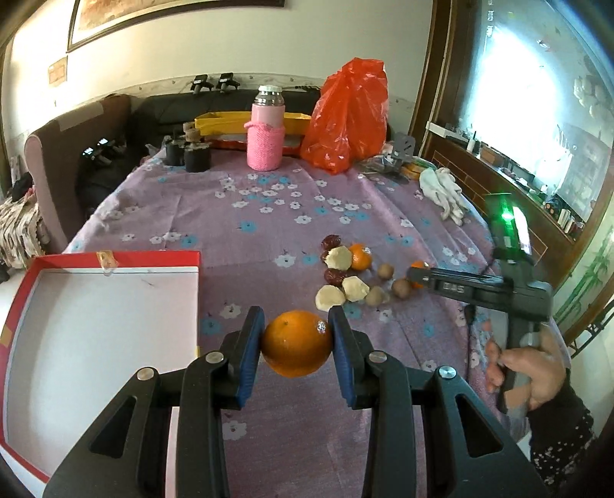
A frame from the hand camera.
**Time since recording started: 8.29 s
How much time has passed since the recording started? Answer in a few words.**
8.29 s

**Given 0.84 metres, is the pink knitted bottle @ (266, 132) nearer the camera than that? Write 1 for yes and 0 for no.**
1

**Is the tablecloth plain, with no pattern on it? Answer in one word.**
No

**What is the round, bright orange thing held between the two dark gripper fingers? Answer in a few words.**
An orange fruit

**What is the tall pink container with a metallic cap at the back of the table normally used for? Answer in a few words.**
Holding drinks

